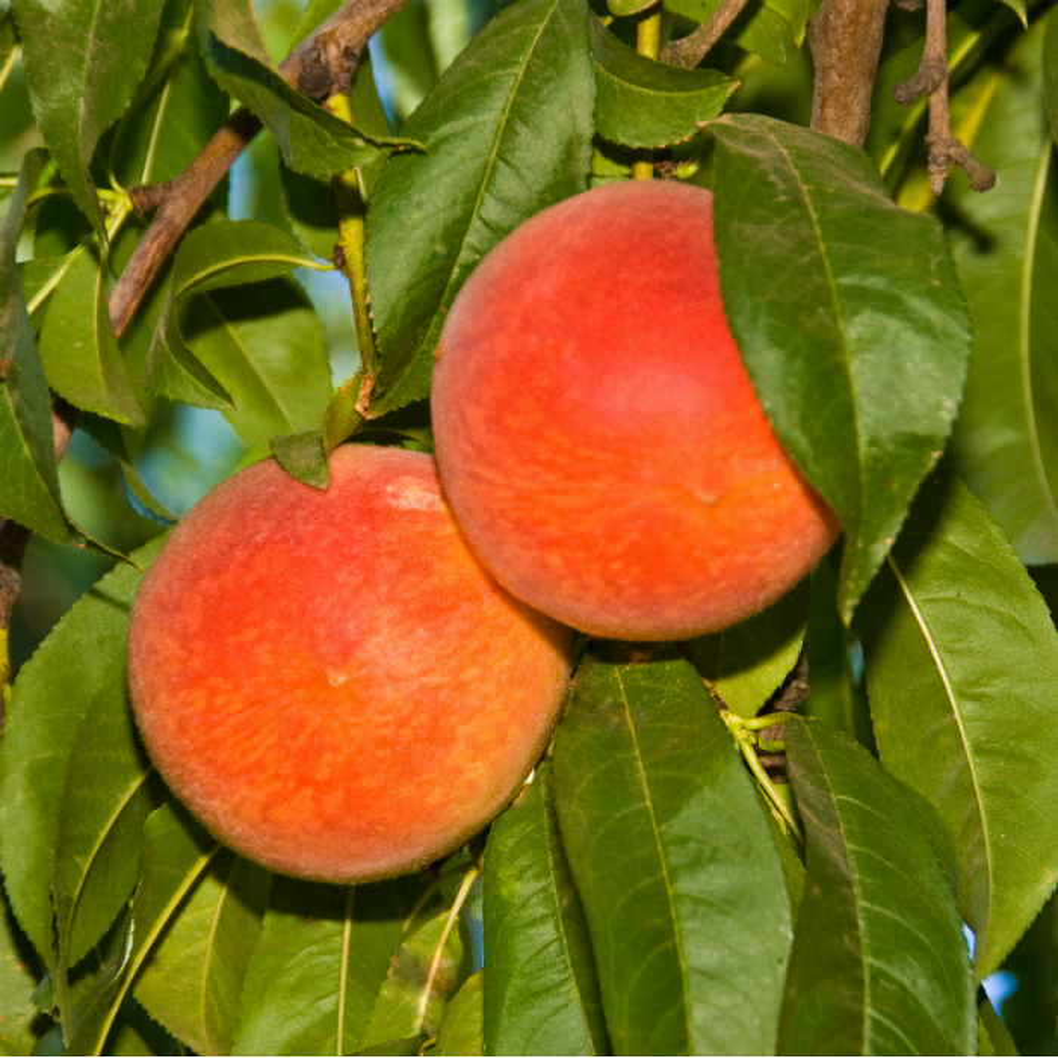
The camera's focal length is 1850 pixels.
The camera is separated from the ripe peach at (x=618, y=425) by 11.3 inches.
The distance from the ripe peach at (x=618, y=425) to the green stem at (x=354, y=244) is 3.9 inches.
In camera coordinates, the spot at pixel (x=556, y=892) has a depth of 13.3 inches.
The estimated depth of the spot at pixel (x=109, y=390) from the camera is 14.7 inches.
